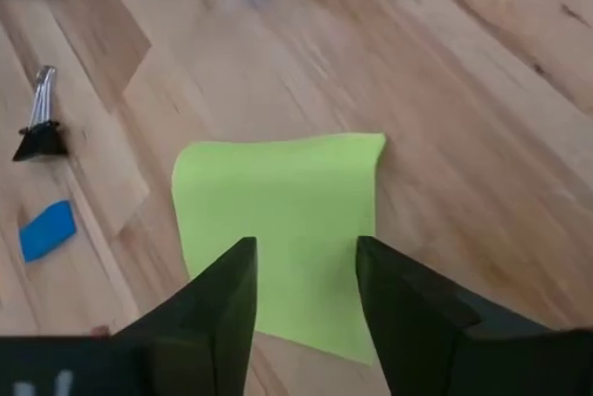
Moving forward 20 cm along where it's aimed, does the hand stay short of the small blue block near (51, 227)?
no

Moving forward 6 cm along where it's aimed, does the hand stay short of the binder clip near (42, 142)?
yes

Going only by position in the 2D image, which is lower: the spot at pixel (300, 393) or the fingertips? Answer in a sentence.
In the 2D image, the spot at pixel (300, 393) appears lower than the fingertips.

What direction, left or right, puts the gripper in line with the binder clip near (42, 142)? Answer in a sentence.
I'm going with left.

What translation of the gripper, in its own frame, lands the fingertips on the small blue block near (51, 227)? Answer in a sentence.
It's 14.0 cm left, 4.2 cm down and 9.8 cm forward.

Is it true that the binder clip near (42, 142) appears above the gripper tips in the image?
Yes.

